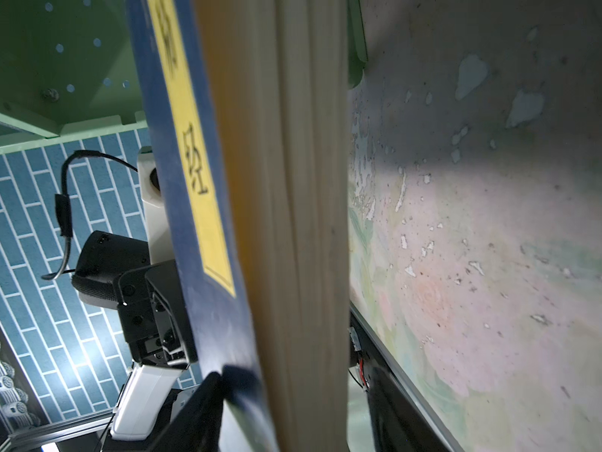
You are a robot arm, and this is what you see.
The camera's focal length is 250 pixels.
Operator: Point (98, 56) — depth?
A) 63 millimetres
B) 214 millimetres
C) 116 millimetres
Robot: B
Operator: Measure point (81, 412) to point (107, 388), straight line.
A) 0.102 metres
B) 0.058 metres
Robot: A
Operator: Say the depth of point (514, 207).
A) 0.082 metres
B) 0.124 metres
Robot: B
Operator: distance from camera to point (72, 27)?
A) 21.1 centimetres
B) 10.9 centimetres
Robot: A
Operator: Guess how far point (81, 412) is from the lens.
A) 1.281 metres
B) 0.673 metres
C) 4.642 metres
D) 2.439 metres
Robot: B
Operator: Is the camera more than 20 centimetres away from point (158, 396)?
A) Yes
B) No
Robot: A
